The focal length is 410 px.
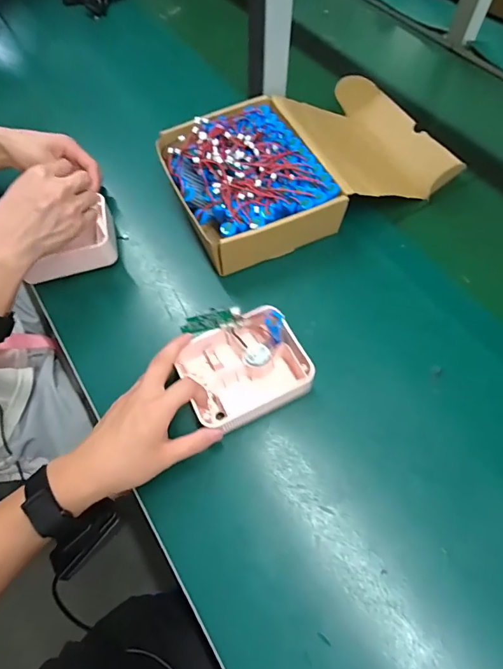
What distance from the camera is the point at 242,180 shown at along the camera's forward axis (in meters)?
0.500

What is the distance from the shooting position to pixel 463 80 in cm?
78.7

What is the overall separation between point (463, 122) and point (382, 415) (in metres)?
0.667

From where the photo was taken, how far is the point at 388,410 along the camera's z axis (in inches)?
18.36

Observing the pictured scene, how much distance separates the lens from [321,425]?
18.17 inches

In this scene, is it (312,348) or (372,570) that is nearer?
(372,570)

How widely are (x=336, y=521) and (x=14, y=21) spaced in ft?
3.744

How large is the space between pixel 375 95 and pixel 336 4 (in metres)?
0.545

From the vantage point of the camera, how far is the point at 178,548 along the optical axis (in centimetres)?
39.5

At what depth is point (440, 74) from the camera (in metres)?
0.822

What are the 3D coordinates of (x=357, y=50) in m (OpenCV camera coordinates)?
(0.265, -0.711, 1.042)

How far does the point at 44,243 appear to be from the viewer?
1.447ft

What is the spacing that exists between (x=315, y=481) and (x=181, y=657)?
0.230 m

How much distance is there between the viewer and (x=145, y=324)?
594 mm

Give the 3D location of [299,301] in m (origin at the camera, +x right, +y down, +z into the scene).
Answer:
(0.061, -0.042, 0.524)

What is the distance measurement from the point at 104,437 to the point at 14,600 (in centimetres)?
94.6

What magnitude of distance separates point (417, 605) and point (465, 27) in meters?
0.887

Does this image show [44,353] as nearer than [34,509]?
No

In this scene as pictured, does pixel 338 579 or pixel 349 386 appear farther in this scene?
pixel 349 386

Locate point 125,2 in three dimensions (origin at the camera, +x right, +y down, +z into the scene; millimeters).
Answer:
(-260, -681, 843)

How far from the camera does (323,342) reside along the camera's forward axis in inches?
19.86

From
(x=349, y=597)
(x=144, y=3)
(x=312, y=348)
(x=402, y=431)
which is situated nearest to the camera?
(x=349, y=597)

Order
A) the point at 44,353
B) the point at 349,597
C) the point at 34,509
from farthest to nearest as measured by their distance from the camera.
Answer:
the point at 44,353
the point at 349,597
the point at 34,509
